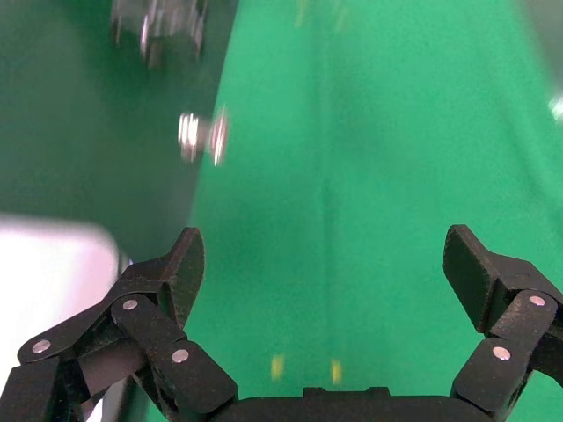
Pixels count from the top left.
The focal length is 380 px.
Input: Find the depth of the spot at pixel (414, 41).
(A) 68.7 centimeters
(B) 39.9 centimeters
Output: (A)
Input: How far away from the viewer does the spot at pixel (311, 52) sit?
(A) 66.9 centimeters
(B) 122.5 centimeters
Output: (A)
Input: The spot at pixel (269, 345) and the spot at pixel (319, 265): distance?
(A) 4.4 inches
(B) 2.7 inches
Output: (A)
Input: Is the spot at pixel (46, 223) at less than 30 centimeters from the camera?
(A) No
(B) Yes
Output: (A)
